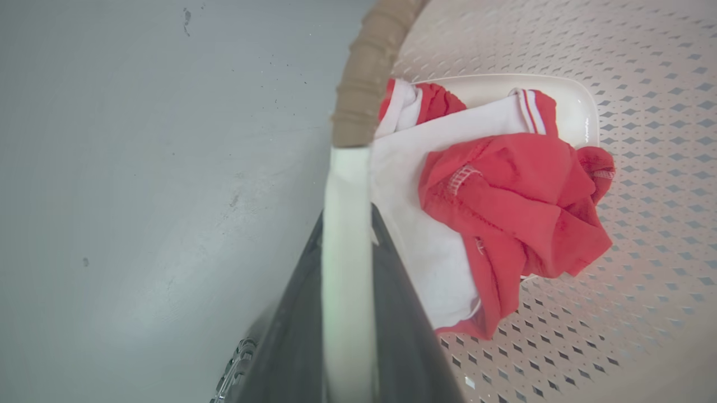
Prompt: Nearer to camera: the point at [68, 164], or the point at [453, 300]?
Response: The point at [453, 300].

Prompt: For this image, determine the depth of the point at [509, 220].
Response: About 161 millimeters.

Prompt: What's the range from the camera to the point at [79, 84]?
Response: About 390 millimeters.

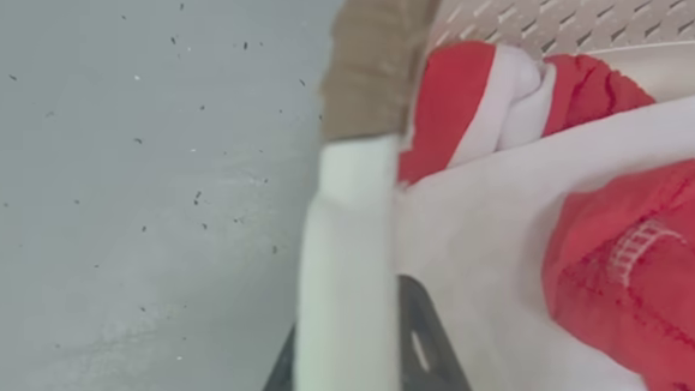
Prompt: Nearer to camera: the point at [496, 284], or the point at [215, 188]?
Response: The point at [496, 284].

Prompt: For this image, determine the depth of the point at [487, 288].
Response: About 165 millimeters.

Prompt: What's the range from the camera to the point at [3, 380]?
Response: About 252 millimeters.

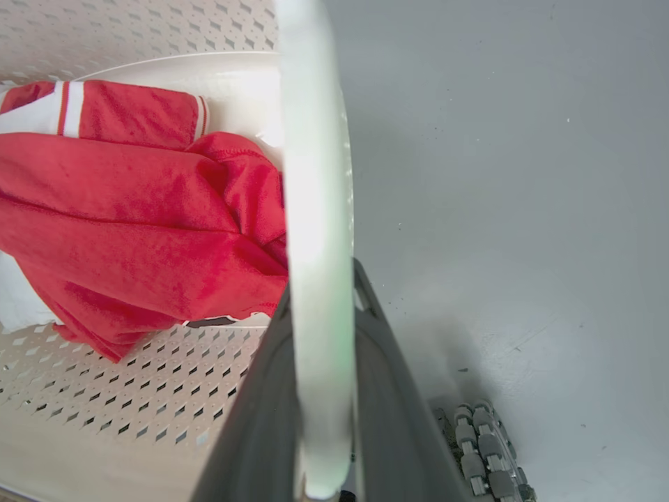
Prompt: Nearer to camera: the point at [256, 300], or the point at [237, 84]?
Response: The point at [256, 300].

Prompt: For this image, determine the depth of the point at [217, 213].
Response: About 194 millimeters.

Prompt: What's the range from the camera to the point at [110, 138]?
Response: About 201 millimeters.

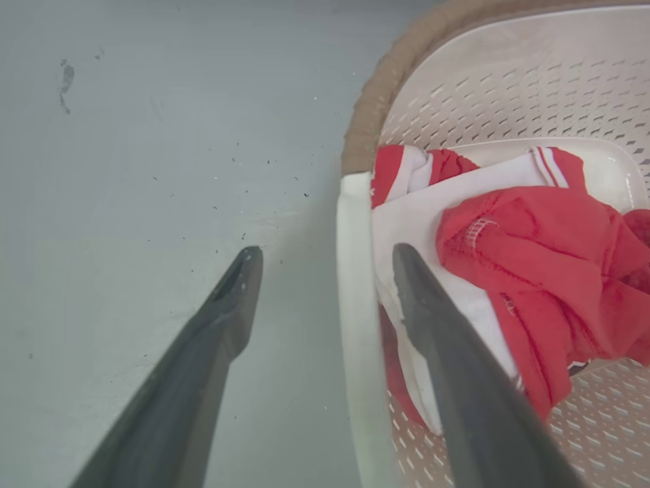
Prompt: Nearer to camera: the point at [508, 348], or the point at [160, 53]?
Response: The point at [508, 348].

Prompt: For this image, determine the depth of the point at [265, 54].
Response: About 287 millimeters.

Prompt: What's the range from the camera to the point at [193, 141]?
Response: About 287 millimeters.

